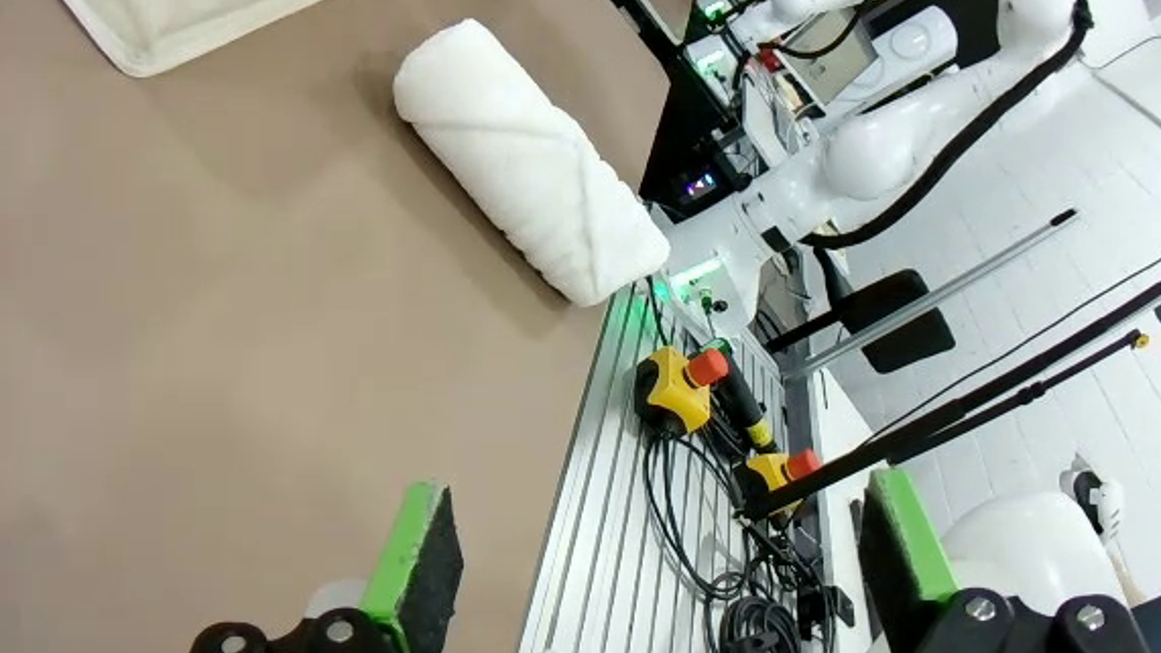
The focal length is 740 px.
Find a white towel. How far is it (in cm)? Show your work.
Position in the image: (519, 157)
Edges: (424, 43), (628, 283)
Size in the image = √((628 - 424)² + (283 - 43)²) = 315 px
Physical size ≈ 20.9 cm
Depth = focal length · physical size / size in the image = 740 · 20.9 / 315 = 49.1 cm
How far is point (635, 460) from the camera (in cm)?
77.0
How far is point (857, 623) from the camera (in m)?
0.917
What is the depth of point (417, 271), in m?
0.408
